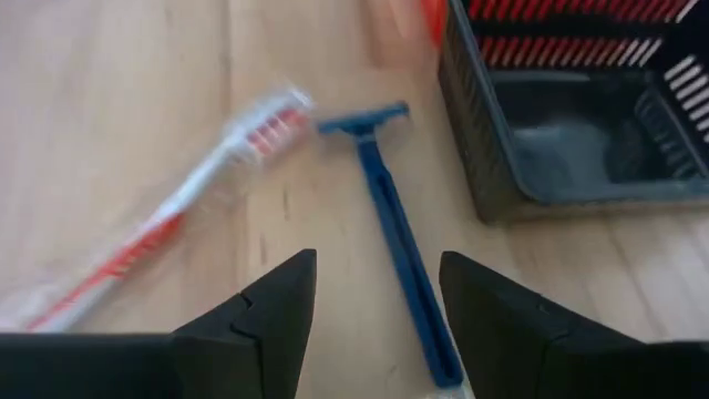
Operator: Estimate depth: point (569, 261).
Robot: 15.2 centimeters
Operator: Estimate depth: point (681, 354).
Robot: 3.8 centimeters
Operator: Estimate depth: point (465, 270).
Robot: 9.0 centimeters
Operator: Estimate depth: point (428, 180).
Robot: 16.1 centimeters
Operator: Estimate depth: point (534, 258).
Robot: 15.0 centimeters
Operator: Estimate depth: point (690, 325).
Robot: 14.5 centimeters
Operator: What's the 3D distance point (428, 180) to point (690, 325)?
Robot: 12.0 centimeters
Operator: How much distance separates the camera from point (328, 358)?
Robot: 12.5 centimeters
